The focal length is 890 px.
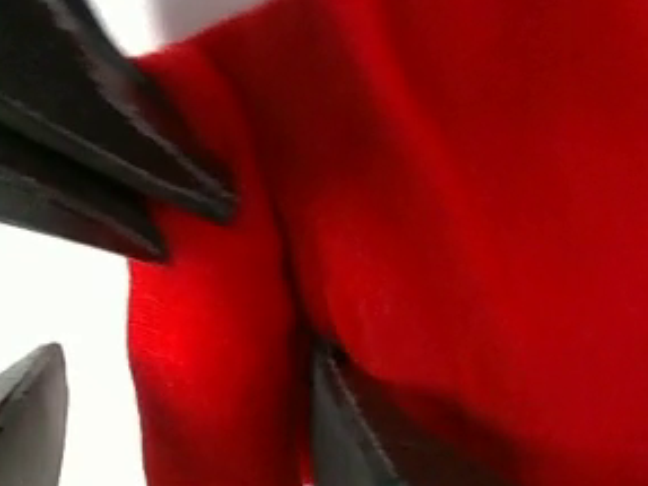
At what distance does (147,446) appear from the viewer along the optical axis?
0.140 m

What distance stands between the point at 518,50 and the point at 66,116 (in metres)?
0.055

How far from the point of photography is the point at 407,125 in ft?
0.392

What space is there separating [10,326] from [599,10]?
0.165 meters

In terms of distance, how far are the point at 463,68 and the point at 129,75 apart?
4.2 cm

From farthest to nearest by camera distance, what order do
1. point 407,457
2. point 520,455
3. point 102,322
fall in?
point 102,322
point 520,455
point 407,457

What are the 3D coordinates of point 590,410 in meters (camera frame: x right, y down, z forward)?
(0.034, 0.021, 0.117)

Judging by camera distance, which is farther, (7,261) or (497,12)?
(7,261)

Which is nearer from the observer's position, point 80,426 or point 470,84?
point 470,84

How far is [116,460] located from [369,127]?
4.76 inches

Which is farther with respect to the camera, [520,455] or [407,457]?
[520,455]

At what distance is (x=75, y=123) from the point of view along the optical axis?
0.304 ft

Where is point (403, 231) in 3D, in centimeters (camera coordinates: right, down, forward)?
(1.1, -0.2, 12.4)

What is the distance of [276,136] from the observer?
133mm

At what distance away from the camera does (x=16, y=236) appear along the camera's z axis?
0.665 feet

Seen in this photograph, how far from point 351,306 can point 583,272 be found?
1.31 inches

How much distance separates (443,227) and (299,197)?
0.92 inches

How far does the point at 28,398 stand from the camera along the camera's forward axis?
0.381 feet

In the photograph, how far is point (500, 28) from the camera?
0.369 feet

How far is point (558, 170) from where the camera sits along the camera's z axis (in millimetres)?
112

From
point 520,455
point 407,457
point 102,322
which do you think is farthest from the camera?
point 102,322

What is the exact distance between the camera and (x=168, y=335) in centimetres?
13.2

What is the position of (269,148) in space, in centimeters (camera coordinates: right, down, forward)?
(-0.8, -1.4, 13.4)
